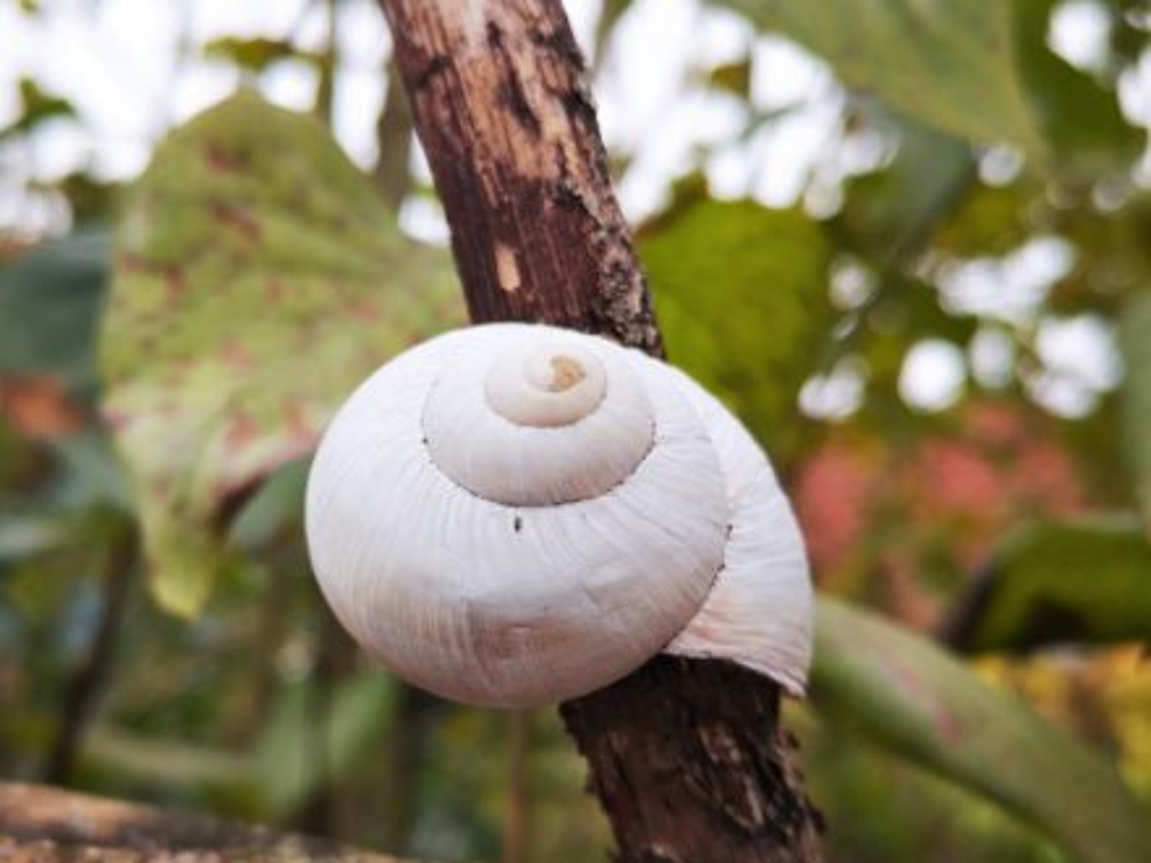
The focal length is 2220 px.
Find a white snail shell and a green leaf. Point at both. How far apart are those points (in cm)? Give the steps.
White snail shell: pixel (553, 519), depth ≈ 17.0 cm
Green leaf: pixel (249, 317), depth ≈ 22.2 cm
Difference in the image plane ≈ 3.5 cm
Depth difference = 22.2 − 17.0 = 5.2 cm
Straight-line distance = √(difference in the image plane² + depth difference²) = √(3.5² + 5.2²) = 6.3 cm
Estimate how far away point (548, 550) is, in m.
0.169
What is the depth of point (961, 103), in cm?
20.9
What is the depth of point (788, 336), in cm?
23.7
